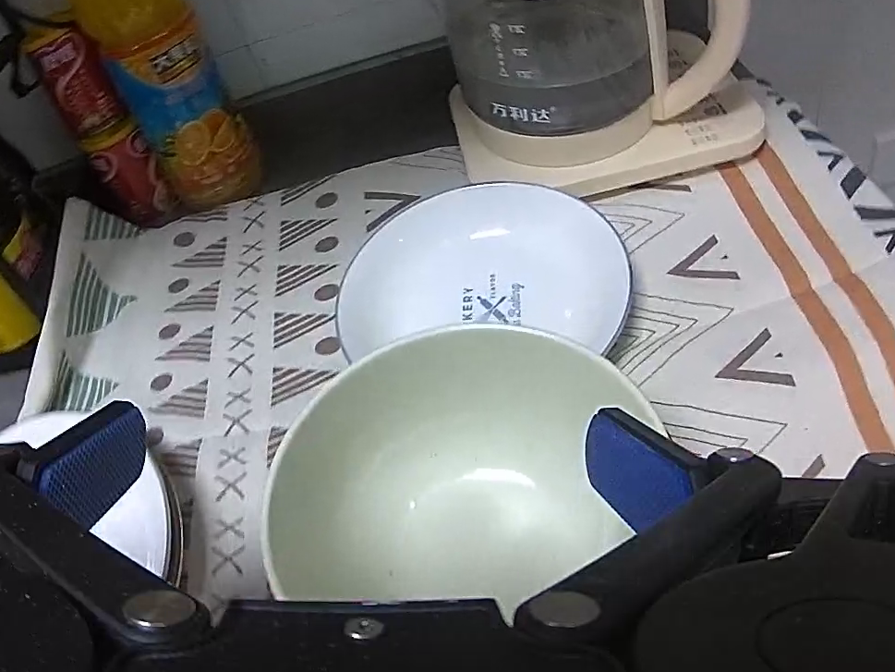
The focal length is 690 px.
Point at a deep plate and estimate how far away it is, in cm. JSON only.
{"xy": [482, 263], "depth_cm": 42.5}
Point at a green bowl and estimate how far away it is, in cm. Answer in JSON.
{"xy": [436, 467], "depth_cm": 29.5}
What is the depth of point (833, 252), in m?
0.347
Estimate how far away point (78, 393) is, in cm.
46.2
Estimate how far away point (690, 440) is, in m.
0.305
